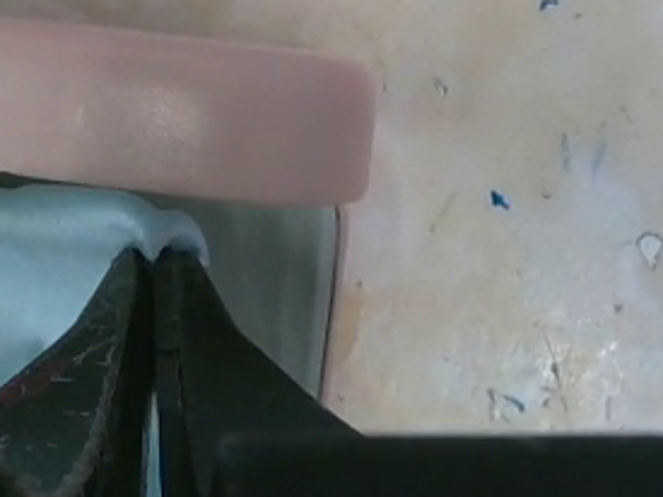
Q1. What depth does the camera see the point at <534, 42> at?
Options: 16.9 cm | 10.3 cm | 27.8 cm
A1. 16.9 cm

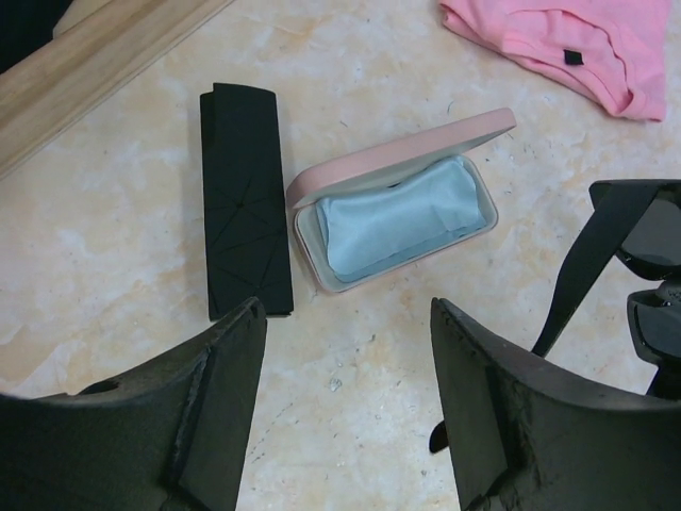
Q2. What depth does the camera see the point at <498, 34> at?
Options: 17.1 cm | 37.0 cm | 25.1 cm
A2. 37.0 cm

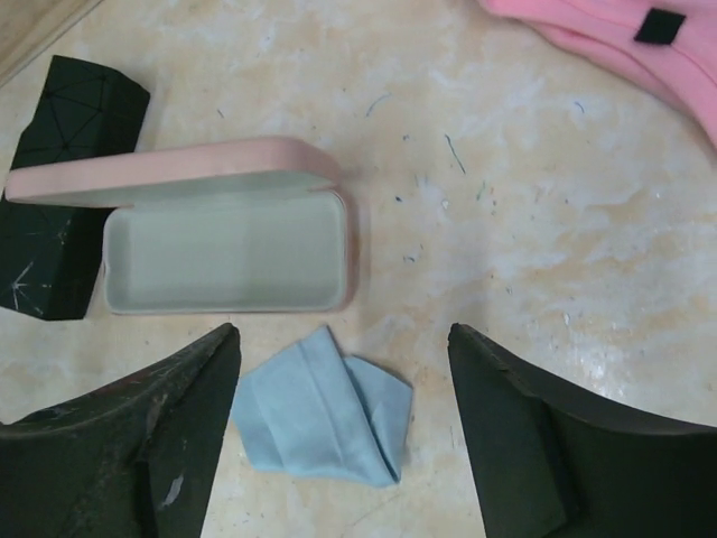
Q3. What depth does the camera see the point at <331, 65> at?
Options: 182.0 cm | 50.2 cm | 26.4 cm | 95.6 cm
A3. 26.4 cm

